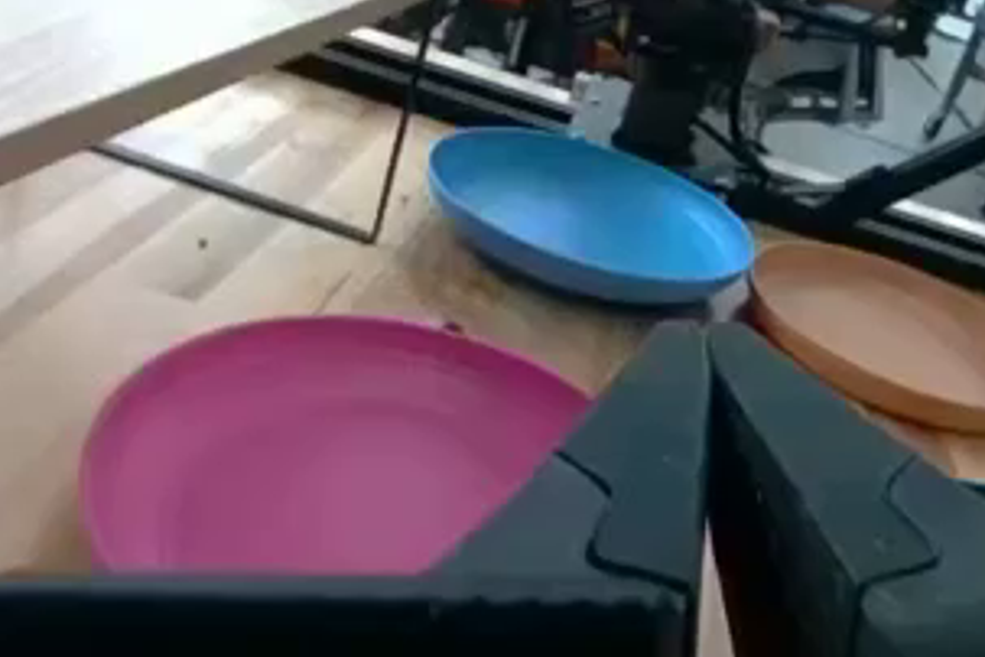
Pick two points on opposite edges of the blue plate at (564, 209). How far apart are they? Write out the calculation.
Physical span ≈ 18.8 cm
Edges: (429, 171), (746, 269)
Apparent span = √((746 - 429)² + (269 - 171)²) = 332 px
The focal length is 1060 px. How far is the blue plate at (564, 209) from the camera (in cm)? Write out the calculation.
Distance = focal length · physical span / apparent span = 1060 · 18.8 / 332 = 60.0 cm
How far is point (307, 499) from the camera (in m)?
0.357
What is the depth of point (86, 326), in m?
0.411
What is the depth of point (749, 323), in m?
0.594
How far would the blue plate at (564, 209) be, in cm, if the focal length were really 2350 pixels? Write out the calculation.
Distance = focal length · physical span / apparent span = 2350 · 18.8 / 332 = 133.1 cm
